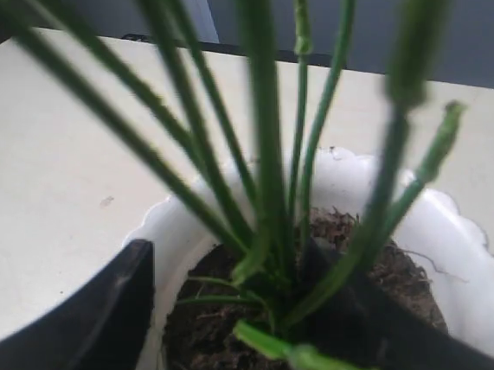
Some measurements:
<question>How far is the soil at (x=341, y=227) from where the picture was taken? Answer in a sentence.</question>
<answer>The camera's distance to the soil at (x=341, y=227) comes out to 16.2 cm.</answer>
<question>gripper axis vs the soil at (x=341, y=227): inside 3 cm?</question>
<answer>no</answer>
